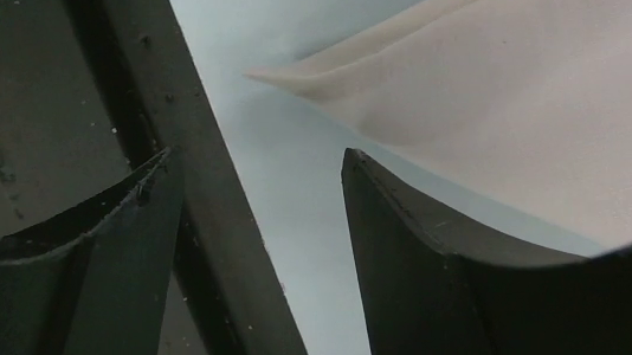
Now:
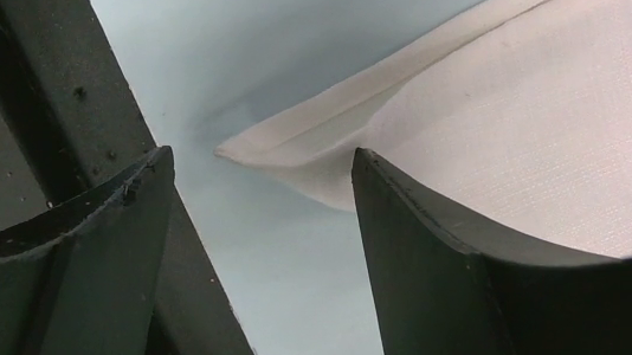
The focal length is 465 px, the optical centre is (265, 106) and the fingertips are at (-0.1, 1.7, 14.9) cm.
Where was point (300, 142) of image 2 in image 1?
[335, 76]
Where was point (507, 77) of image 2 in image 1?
[545, 24]
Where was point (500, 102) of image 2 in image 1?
[538, 50]
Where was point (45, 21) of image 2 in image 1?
out of view
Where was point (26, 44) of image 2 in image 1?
out of view
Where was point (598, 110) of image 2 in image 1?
out of view
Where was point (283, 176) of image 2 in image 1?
[317, 105]
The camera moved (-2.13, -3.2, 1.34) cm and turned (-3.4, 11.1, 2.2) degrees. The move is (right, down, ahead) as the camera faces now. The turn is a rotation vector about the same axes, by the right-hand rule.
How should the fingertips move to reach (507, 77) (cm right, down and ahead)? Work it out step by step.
Same point in image 1: (545, 24)
Lens distortion: small
With the camera's turn undone = (545, 24) rotated by (3.4, -11.1, -2.2) degrees = (433, -5)
Parallax in y = -5 − 77 = -82 px
Pixels from centre = -5 − 106 = -111 px
Depth = (focal length × move down − pixels from centre × move ahead) / parallax = (465 × (-3.2) − (-111) × 1.34) / (-82) = (-1488 − (-148.74)) / (-82) = -1339.26 / (-82) = 16.3 cm
Right of the camera = (x − centre x) × depth / focal length = (507 − 265) × 16.3 / 465 = 8.5 cm
Down from the camera = (y − centre y) × depth / focal length = (77 − 106) × 16.3 / 465 = -1.0 cm
From the fingertips = (right, down, depth) − fingertips = (8.5, -1.0, 16.3) − (-0.1, 1.7, 14.9) = (8.6, -2.7, 1.4) cm
If I closed now, would that point be between the fingertips? no
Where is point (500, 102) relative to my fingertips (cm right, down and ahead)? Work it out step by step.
Same point in image 1: (538, 50)
Lens distortion: small
With the camera's turn undone = (538, 50) rotated by (3.4, -11.1, -2.2) degrees = (427, 20)
Parallax in y = 20 − 102 = -82 px
Pixels from centre = 20 − 106 = -86 px
Depth = (focal length × move down − pixels from centre × move ahead) / parallax = (465 × (-3.2) − (-86) × 1.34) / (-82) = (-1488 − (-115.24)) / (-82) = -1372.76 / (-82) = 16.7 cm
Right of the camera = (x − centre x) × depth / focal length = (500 − 265) × 16.7 / 465 = 8.4 cm
Down from the camera = (y − centre y) × depth / focal length = (102 − 106) × 16.7 / 465 = -0.1 cm
From the fingertips = (right, down, depth) − fingertips = (8.4, -0.1, 16.7) − (-0.1, 1.7, 14.9) = (8.5, -1.8, 1.8) cm
If I closed now, would that point be between the fingertips? no
